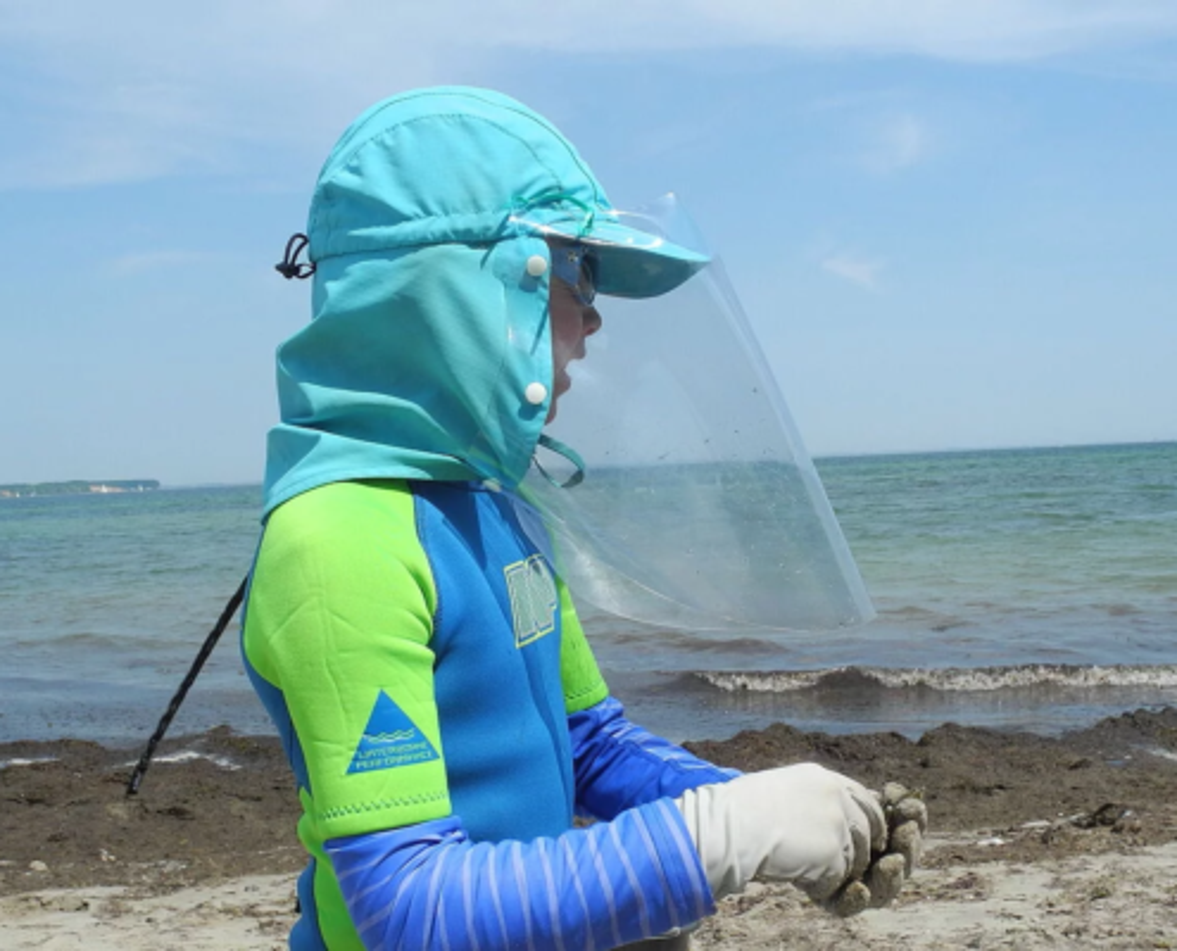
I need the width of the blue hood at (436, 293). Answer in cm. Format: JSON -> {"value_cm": 16.1}
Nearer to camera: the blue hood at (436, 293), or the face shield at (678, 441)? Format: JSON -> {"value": "blue hood"}
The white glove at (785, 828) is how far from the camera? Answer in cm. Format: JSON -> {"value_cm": 112.2}
